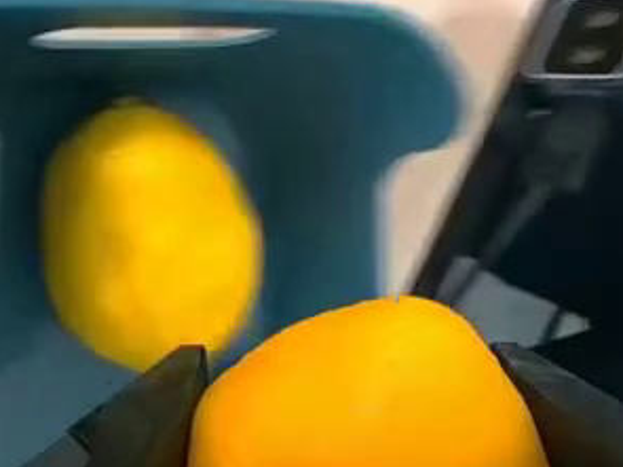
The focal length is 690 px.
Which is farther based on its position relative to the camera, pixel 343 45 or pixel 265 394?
pixel 343 45

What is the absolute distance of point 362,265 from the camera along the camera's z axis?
0.195 m

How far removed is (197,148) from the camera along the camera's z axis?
16.4cm

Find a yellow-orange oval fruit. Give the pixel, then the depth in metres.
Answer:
[370,459], 0.071 metres

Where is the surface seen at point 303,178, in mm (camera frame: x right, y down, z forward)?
(-3, -16, 203)

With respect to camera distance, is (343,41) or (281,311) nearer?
(343,41)

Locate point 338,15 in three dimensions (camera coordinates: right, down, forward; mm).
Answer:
(5, -42, 134)

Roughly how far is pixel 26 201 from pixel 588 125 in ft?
0.687

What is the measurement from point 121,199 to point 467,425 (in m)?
0.100

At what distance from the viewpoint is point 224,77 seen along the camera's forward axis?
0.594 ft

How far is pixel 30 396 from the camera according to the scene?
0.602 feet

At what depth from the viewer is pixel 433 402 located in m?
0.076

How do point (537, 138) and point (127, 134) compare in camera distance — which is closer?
point (127, 134)

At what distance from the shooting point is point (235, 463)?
7.4 centimetres

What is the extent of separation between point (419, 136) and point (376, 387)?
0.106 metres

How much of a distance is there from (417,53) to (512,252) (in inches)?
6.16

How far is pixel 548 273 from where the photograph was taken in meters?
0.297

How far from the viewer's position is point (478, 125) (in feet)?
0.960
